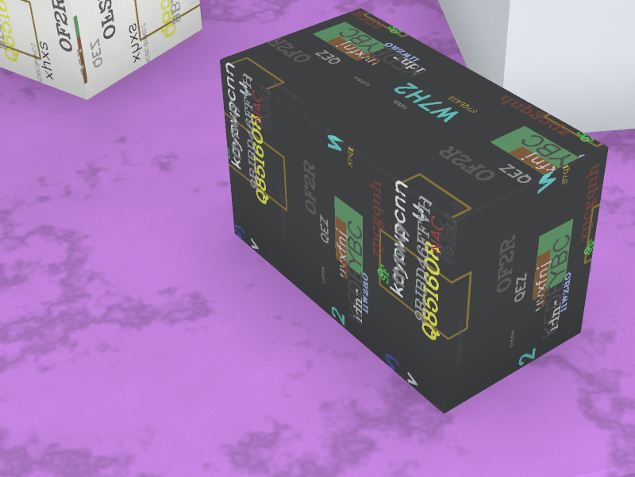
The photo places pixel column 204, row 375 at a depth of 39.6 cm.
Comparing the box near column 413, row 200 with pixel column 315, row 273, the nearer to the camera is the box near column 413, row 200.
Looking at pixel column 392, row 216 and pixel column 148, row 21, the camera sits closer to pixel column 392, row 216.
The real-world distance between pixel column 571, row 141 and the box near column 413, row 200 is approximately 5.8 cm.
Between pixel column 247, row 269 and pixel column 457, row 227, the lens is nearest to pixel column 457, row 227.
